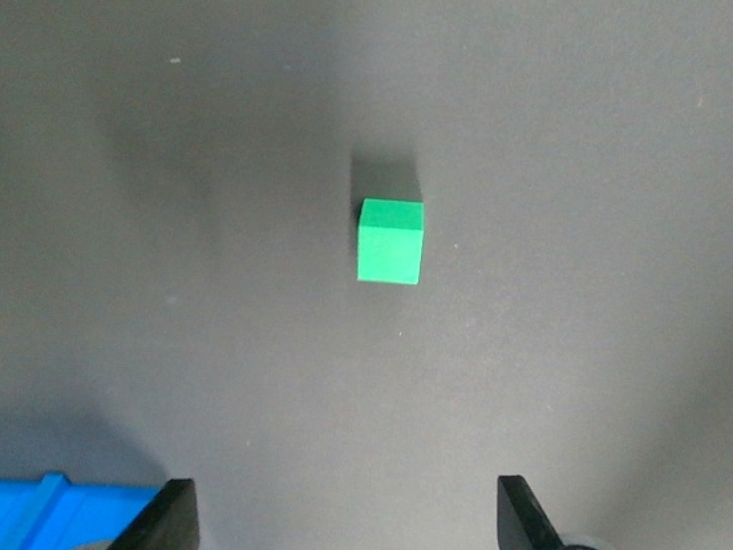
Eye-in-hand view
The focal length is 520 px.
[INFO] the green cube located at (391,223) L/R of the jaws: Right.
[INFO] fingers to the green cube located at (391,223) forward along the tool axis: 4.8 in.
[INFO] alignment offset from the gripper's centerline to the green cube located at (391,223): 0.6 in to the right; 4.0 in up.
